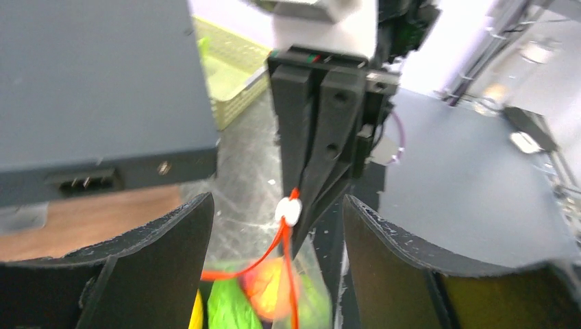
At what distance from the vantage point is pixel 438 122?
0.712 m

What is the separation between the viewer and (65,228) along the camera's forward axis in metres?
0.388

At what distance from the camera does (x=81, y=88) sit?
16.1cm

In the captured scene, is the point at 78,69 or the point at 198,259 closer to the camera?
the point at 198,259

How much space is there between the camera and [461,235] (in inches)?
20.21

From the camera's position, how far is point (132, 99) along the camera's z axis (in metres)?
0.165

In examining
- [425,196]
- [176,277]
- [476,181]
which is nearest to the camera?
[176,277]

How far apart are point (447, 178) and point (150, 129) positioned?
590 mm

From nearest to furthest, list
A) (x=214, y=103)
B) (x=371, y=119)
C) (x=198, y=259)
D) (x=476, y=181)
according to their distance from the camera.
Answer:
(x=198, y=259) → (x=371, y=119) → (x=214, y=103) → (x=476, y=181)

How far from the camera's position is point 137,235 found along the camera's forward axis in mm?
91

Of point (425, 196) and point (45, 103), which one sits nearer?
point (45, 103)

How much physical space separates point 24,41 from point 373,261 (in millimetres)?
219

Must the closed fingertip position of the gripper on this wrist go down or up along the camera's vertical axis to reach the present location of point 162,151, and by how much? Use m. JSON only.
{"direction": "up", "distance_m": 0.025}

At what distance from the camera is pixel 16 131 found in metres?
0.140

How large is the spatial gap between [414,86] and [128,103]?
0.777 meters

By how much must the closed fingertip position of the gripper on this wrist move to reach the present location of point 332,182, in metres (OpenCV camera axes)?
(0.036, -0.006, 0.058)

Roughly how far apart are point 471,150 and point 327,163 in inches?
24.64

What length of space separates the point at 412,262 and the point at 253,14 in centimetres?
80.1

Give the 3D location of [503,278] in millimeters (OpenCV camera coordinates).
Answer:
(30, 16, 42)

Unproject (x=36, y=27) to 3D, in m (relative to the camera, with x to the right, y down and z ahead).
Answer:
(-0.152, -0.083, 0.175)

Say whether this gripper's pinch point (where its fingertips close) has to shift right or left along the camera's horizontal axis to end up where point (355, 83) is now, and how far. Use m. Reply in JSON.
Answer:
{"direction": "right", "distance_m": 0.041}

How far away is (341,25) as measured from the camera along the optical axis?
15.6cm

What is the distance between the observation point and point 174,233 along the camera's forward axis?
99 millimetres

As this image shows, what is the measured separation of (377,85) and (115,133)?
0.478ft

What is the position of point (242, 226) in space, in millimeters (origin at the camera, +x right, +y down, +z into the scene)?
(-71, 92, 451)

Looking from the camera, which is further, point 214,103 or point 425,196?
point 425,196

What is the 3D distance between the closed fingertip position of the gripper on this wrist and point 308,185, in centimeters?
4.2
